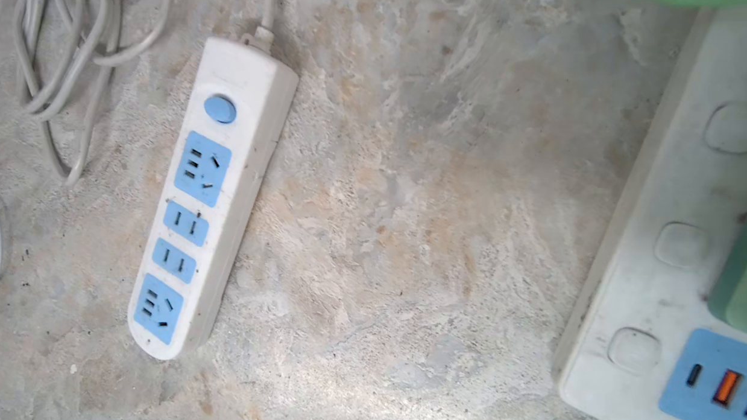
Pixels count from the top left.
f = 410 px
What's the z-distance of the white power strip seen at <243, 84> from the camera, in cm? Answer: 23.1 centimeters.
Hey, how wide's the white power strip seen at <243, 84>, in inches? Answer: 2.2 inches.
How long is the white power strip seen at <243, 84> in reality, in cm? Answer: 19.2 centimeters.
